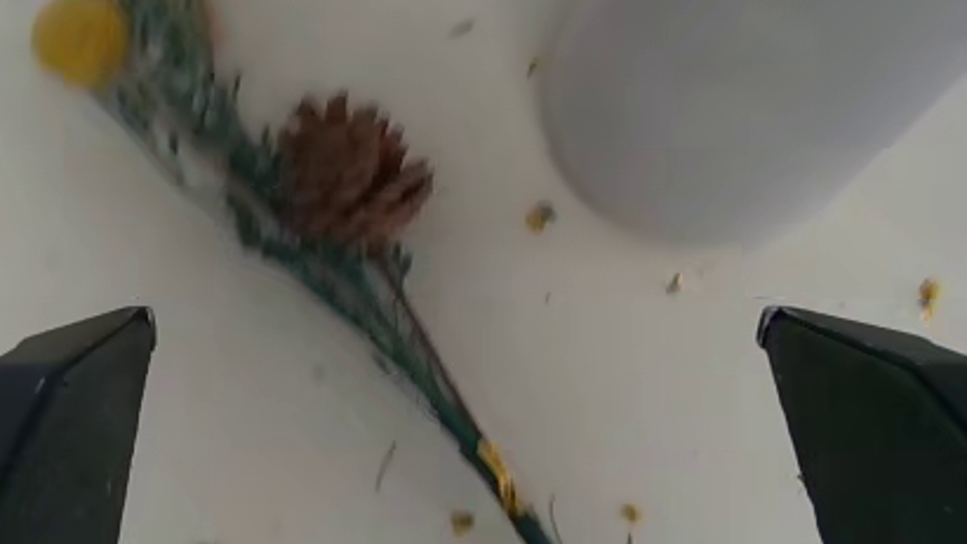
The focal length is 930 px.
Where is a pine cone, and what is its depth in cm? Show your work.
Location: (347, 168)
Edges: (280, 128), (410, 221)
Apparent size = √((410 - 280)² + (221 - 128)²) = 160 px
True size ≈ 4.1 cm
Depth = focal length · true size / apparent size = 930 · 4.1 / 160 = 23.8 cm
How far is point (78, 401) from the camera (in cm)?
8.0
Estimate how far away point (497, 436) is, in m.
0.237
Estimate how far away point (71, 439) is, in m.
0.078
